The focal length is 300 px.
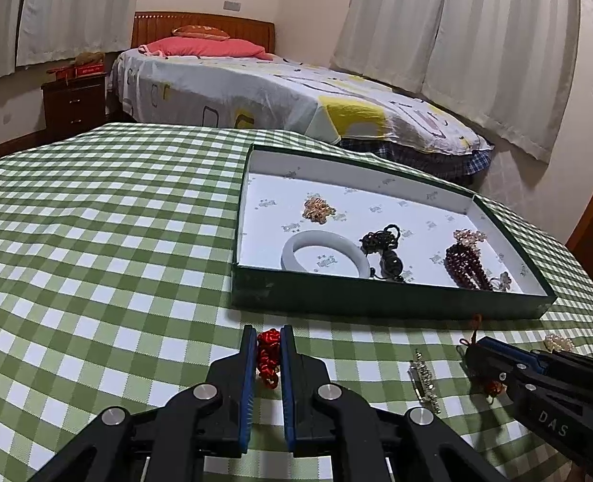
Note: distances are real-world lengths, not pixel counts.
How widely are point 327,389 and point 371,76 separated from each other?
2.162 metres

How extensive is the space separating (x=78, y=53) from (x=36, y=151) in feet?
6.495

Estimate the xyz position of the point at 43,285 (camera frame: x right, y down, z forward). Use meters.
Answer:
(-0.176, 0.028, 0.150)

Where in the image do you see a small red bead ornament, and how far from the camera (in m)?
(268, 357), 0.111 m

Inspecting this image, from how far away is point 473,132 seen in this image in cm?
142.9

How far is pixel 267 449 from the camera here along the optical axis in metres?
0.114

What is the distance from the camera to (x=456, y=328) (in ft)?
0.679

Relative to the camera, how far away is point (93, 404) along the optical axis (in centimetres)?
10.5

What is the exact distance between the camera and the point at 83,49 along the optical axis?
4.515 ft

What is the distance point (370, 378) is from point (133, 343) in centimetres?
14.0

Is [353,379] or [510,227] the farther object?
[510,227]

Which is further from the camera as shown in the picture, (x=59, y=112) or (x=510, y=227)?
(x=59, y=112)

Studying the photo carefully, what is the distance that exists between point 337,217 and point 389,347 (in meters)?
0.150

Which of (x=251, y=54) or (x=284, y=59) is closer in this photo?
(x=251, y=54)

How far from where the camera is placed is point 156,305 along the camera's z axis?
0.547ft

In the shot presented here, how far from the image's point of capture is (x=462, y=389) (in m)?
0.160

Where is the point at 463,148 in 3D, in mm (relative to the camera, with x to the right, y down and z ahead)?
(770, -432, 1158)

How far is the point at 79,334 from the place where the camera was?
13.3cm
